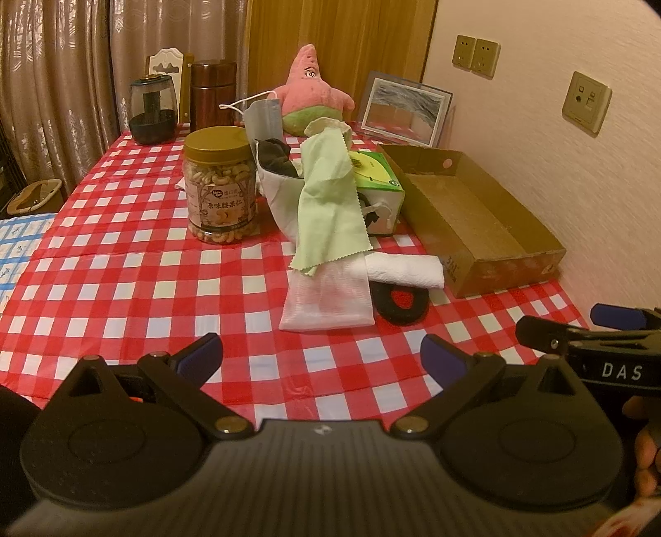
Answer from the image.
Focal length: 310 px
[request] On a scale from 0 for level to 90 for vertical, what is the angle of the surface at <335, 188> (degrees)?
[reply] around 75 degrees
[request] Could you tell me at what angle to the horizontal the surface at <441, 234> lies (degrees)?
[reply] around 88 degrees
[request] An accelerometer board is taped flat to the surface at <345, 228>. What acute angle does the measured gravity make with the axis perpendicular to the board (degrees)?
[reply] around 33 degrees
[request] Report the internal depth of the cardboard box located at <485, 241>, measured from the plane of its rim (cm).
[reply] around 7 cm
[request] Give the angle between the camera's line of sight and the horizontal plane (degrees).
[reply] around 44 degrees
